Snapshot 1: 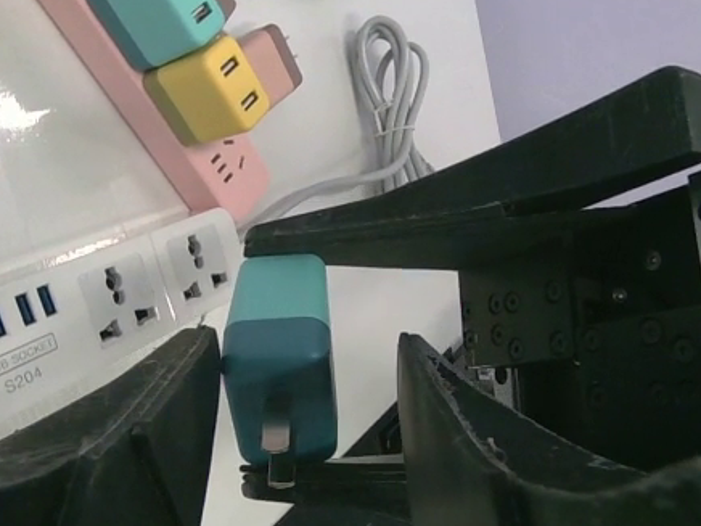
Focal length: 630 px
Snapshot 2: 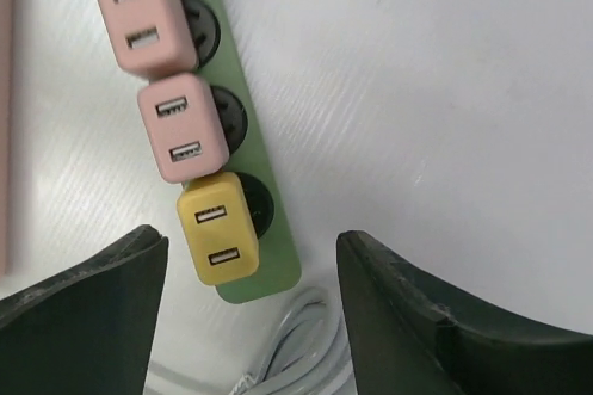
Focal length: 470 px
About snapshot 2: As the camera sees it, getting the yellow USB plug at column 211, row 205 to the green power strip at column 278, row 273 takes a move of 3 cm right, 4 cm down and 5 cm forward.
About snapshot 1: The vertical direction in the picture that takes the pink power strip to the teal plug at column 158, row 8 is up.
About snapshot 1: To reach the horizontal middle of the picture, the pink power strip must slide right.
